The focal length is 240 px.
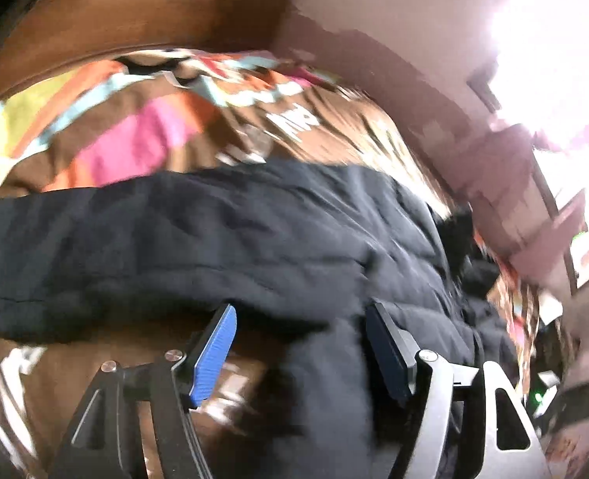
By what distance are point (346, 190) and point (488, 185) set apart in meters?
0.969

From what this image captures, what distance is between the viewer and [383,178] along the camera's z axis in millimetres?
331

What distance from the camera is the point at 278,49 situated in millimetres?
879

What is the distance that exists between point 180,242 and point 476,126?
1.177 meters

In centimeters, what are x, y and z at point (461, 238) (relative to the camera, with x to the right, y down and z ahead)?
(30.6, -0.4, 36.1)

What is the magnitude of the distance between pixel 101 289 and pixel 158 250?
2.00 inches

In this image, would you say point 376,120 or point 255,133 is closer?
point 255,133

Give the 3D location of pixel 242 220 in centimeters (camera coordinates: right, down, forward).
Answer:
(-3.9, -1.4, 17.7)

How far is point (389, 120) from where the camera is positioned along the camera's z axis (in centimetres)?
66.1

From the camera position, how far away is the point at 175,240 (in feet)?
0.497

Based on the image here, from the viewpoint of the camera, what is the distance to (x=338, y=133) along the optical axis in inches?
18.99

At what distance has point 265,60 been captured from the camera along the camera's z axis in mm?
555

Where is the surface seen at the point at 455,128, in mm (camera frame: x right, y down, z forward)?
(711, -499, 798)

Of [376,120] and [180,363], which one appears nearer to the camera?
[180,363]

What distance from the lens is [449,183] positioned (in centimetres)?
88.6

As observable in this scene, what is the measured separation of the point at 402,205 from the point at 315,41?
0.974m

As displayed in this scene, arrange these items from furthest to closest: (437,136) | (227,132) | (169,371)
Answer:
(437,136), (227,132), (169,371)

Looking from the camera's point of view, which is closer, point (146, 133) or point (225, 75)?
point (146, 133)

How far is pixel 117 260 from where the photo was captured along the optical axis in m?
0.133

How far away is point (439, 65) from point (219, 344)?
1.165m

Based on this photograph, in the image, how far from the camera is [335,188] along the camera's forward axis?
10.47 inches

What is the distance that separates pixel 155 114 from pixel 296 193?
229mm

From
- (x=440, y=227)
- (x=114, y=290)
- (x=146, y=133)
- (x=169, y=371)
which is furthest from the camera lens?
(x=440, y=227)
